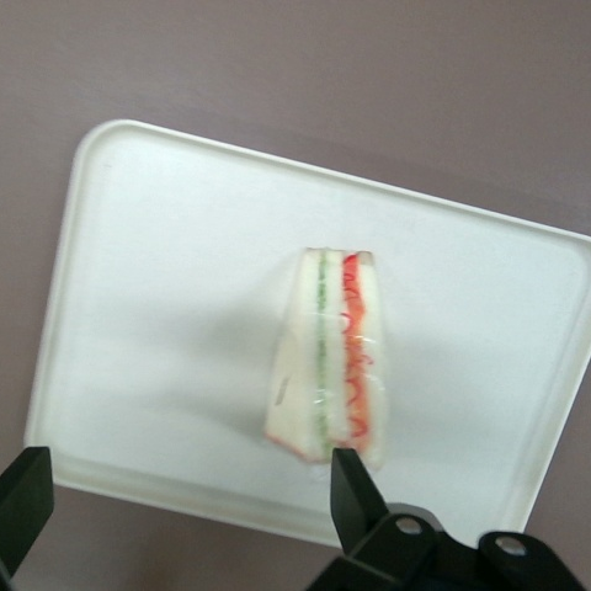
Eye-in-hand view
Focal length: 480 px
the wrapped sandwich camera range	26.7 centimetres
